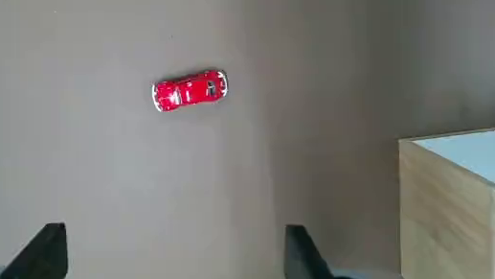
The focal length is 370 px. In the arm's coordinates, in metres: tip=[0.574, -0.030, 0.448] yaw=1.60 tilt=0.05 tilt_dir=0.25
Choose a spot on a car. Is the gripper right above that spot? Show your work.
Car: pixel (208, 85)
Spot straight below the gripper: (194, 94)
Gap right in the image ≈ 0.021 m
Gap up in the image ≈ 0.012 m
Image right, in the arm's axes = (cos(yaw), sin(yaw)) = (cos(1.60), sin(1.60)) = (-0.029, 1.000)
Image up, in the arm's axes = (-sin(yaw), cos(yaw)) = (-1.000, -0.029)
Move = gap right × image right + gap up × image up = 0.021 × (-0.029, 1.000) + 0.012 × (-1.000, -0.029) = (-0.013, 0.021) m
Goal = tip + move = (0.574, -0.030) + (-0.013, 0.021) = (0.561, -0.009) m
Length of the move = √((-0.013)² + 0.021²) = 0.025 m
Lined up (within 0.02 m)? 0.025 ≥ 0.02, so no
